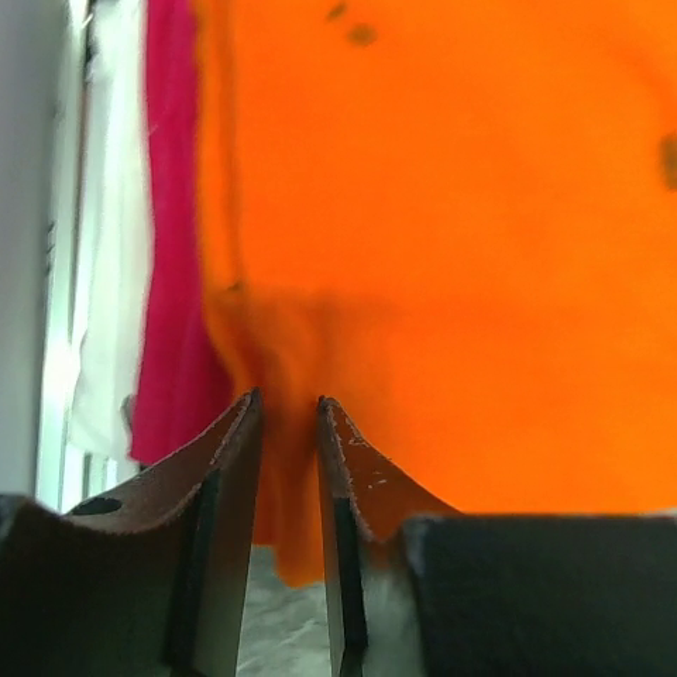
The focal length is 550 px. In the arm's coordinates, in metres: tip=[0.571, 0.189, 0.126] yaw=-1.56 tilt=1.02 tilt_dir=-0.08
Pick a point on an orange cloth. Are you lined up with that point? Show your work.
Orange cloth: at (484, 212)
Going straight down, the gripper lands at: (286, 408)
Error right in the image ≈ 0.062 m
Error up in the image ≈ 0.062 m
Image right, in the arm's axes = (cos(yaw), sin(yaw)) = (cos(-1.56), sin(-1.56)) = (0.011, -1.000)
Image up, in the arm's axes = (-sin(yaw), cos(yaw)) = (1.000, 0.011)
Move = error right × image right + error up × image up = 0.062 × (0.011, -1.000) + 0.062 × (1.000, 0.011) = (0.063, -0.061) m
Goal = tip + move = (0.571, 0.189) + (0.063, -0.061) = (0.634, 0.128) m
Length of the move = √(0.063² + (-0.061)²) = 0.088 m
Lined up (within 0.02 m)? 0.088 ≥ 0.02, so no
